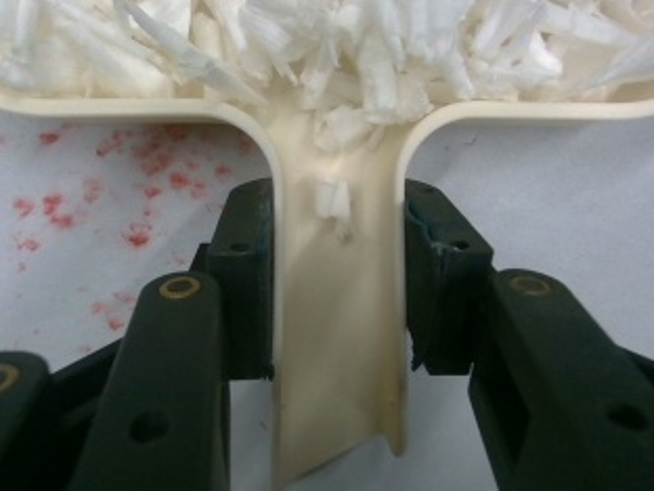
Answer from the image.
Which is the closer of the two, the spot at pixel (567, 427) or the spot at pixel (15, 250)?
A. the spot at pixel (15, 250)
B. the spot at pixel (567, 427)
B. the spot at pixel (567, 427)
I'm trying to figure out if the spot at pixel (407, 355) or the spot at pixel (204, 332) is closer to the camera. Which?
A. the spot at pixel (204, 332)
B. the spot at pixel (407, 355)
A. the spot at pixel (204, 332)
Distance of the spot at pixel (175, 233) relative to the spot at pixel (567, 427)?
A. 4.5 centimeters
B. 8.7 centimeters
B. 8.7 centimeters
